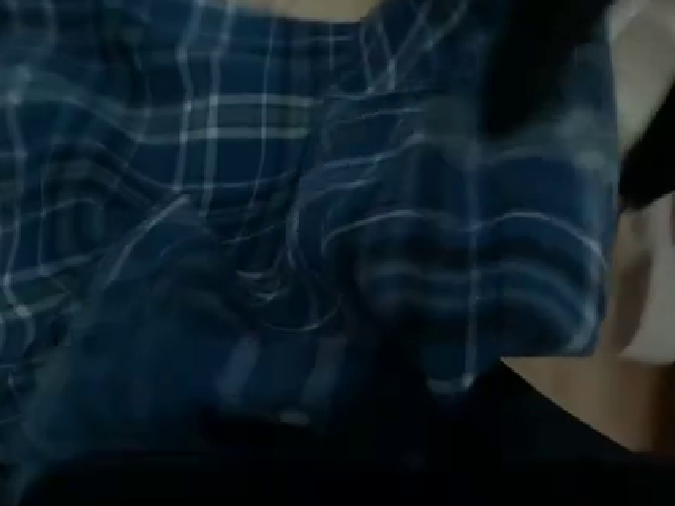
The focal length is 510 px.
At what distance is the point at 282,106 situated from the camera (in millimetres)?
275

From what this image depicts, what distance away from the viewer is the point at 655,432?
339mm

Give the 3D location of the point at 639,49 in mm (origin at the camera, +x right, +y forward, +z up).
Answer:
(212, 343, 143)

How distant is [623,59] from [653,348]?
0.657 ft

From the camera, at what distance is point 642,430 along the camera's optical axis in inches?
13.45

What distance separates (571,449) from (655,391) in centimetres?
35.8

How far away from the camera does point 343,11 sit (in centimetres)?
36.0

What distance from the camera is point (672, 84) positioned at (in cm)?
14.8

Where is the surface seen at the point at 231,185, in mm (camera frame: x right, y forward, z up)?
(-53, 265, 34)

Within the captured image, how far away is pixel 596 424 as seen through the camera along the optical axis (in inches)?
13.26

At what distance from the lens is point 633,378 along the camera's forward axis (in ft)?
1.14

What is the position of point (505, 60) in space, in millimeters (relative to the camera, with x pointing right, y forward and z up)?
(37, 112, 43)

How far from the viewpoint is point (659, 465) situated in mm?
34

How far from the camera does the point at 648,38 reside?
343mm
